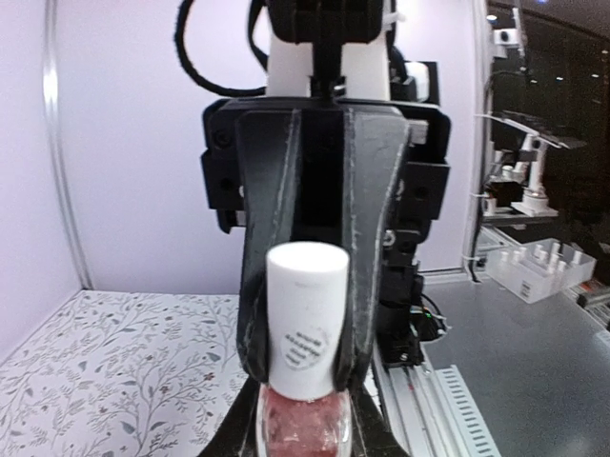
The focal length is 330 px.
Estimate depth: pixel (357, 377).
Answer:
2.5 inches
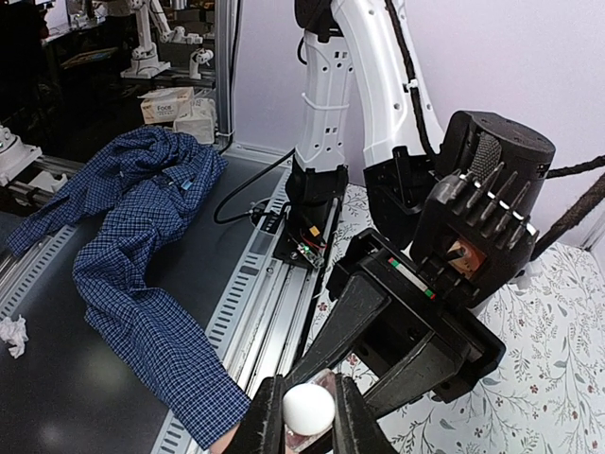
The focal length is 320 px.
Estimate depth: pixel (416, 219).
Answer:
9.2 inches
